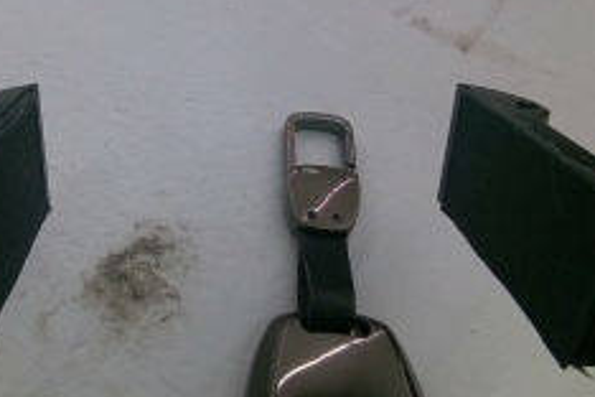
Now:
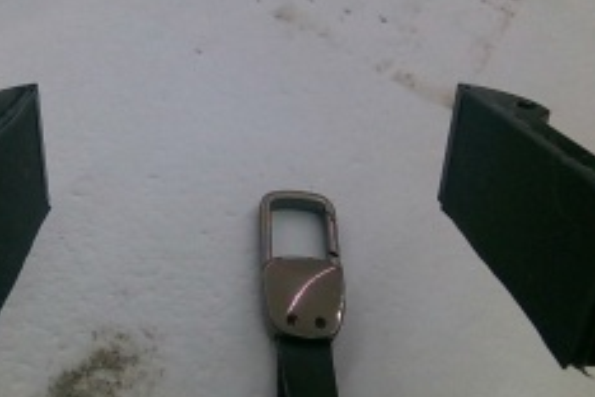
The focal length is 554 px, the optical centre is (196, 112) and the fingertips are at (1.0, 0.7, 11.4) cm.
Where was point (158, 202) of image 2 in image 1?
[193, 120]
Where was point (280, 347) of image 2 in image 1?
[301, 238]
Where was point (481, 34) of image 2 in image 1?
out of view
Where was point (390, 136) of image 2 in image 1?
[406, 71]
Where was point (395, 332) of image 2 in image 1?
[403, 233]
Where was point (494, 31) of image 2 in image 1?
out of view
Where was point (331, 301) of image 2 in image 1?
[348, 203]
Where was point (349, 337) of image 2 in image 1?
[364, 235]
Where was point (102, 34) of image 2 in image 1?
out of view
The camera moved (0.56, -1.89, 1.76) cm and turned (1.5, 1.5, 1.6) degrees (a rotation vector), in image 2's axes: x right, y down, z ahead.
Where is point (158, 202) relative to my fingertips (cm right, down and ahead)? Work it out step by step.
Match in image 1: (193, 120)
Lens distortion: small
Without the rotation = (193, 120) rotated by (-1.5, -1.5, -1.6) degrees = (179, 135)
Shift in y = 135 - 202 = -67 px
Pixels from centre = 135 - 112 = 23 px
Depth = (focal length * move down - pixels from centre * move ahead) / shift = (554 * (-1.89) - 23 * 1.76) / (-67) = (-1047.06 - 40.48) / (-67) = -1087.54 / (-67) = 16.2 cm
Right of the camera = (x - centre x) * depth / focal length = (158 - 196) * 16.2 / 554 = -1.1 cm
Down from the camera = (y - centre y) * depth / focal length = (202 - 112) * 16.2 / 554 = 2.6 cm
From the fingertips = (right, down, depth) - fingertips = (-1.1, 2.6, 16.2) - (1.0, 0.7, 11.4) = (-2.1, 1.9, 4.8) cm
Between the fingers? no
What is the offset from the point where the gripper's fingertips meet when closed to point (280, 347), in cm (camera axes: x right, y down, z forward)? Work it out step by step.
Match in image 1: (301, 238)
Lens distortion: small
Without the rotation = (301, 238) rotated by (-1.5, -1.5, -1.6) degrees = (290, 250)
Shift in y = 250 - 347 = -97 px
Pixels from centre = 250 - 112 = 138 px
Depth = (focal length * move down - pixels from centre * move ahead) / shift = (554 * (-1.89) - 138 * 1.76) / (-97) = (-1047.06 - 242.88) / (-97) = -1289.94 / (-97) = 13.3 cm
Right of the camera = (x - centre x) * depth / focal length = (280 - 196) * 13.3 / 554 = 2.0 cm
Down from the camera = (y - centre y) * depth / focal length = (347 - 112) * 13.3 / 554 = 5.6 cm
From the fingertips = (right, down, depth) - fingertips = (2.0, 5.6, 13.3) - (1.0, 0.7, 11.4) = (1.0, 4.9, 1.9) cm
Between the fingers? no
